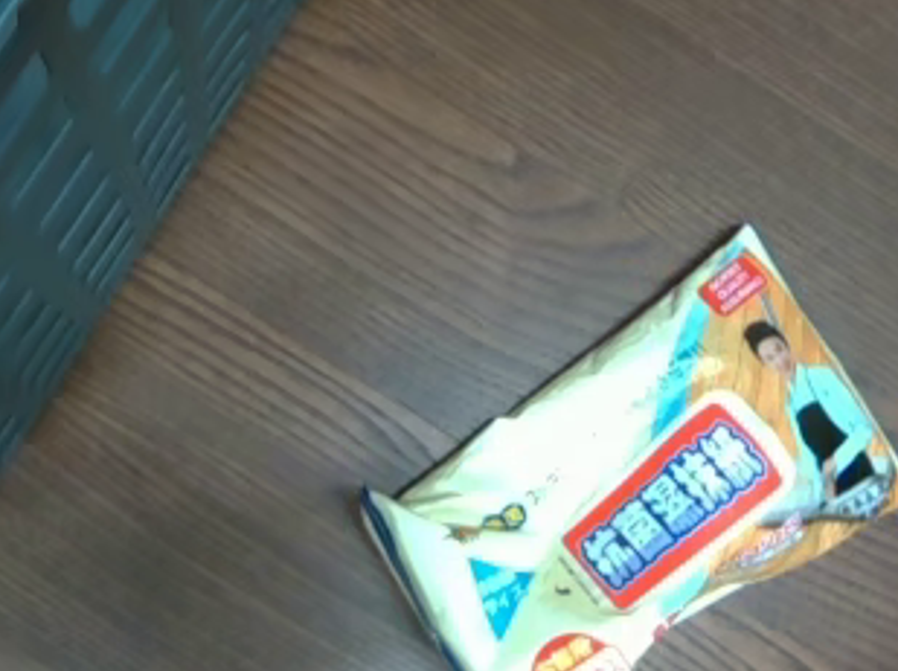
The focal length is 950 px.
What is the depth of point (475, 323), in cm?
40.1
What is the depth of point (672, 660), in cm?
39.9
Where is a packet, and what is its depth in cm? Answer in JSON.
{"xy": [690, 466], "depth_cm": 36.8}
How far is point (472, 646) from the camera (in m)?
0.35
